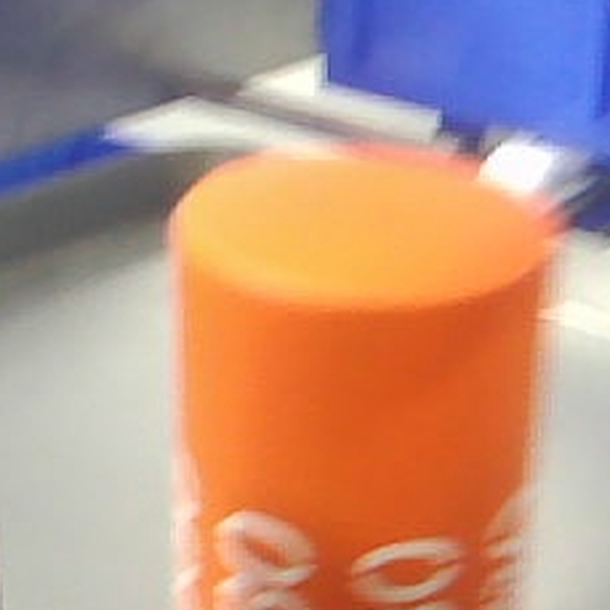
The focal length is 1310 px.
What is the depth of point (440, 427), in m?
0.148
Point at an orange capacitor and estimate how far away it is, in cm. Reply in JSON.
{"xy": [358, 502], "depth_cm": 14.8}
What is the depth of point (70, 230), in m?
0.338
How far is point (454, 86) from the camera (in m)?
0.466
